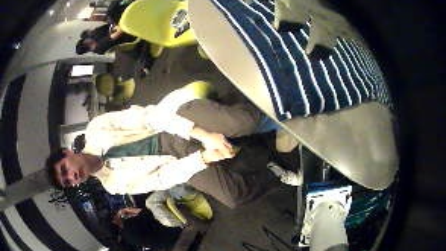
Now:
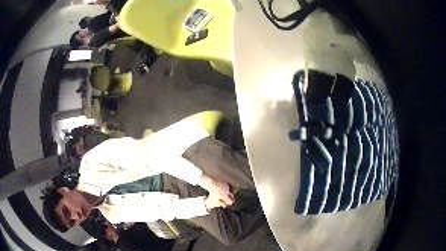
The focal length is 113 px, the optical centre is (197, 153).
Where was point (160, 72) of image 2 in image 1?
[159, 71]
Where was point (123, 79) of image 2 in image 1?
[126, 85]
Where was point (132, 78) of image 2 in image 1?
[134, 82]
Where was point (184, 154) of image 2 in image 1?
[178, 111]
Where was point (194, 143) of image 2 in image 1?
[187, 102]
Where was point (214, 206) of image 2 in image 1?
[212, 159]
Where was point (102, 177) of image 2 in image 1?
[103, 137]
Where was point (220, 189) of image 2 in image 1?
[215, 138]
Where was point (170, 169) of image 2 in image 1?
[166, 124]
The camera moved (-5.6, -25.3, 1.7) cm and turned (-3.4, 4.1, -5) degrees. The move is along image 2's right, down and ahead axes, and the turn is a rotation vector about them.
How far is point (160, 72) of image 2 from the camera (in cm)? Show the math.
In image 1: (159, 71)
Lens distortion: too large to triangulate
Depth ≈ 129.8 cm
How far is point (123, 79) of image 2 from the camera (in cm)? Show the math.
In image 1: (126, 85)
Lens distortion: too large to triangulate
Depth ≈ 170.8 cm
